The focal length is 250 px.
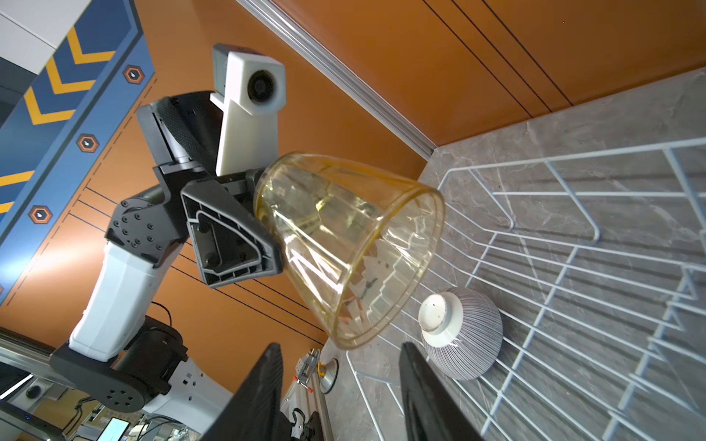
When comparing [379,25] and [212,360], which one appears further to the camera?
[212,360]

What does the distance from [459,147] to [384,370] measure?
0.535 metres

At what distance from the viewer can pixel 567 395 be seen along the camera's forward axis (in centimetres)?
24.0

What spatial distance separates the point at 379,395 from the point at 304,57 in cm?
80.3

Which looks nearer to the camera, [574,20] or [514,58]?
[574,20]

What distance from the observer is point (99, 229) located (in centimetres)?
63.7

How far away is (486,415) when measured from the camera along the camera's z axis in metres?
0.289

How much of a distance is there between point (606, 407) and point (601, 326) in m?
0.066

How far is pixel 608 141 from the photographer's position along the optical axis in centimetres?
33.5

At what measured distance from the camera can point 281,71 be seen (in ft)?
0.571

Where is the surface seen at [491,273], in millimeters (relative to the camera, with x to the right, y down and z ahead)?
(227, 86, 381)

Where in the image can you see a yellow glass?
(344, 247)

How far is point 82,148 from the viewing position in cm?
61.4

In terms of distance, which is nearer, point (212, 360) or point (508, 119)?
point (508, 119)

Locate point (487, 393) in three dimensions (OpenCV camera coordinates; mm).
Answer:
(174, 205, 301)

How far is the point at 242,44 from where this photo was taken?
0.681 metres

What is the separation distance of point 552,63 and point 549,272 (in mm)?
321

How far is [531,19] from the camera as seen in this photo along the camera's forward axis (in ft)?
1.206
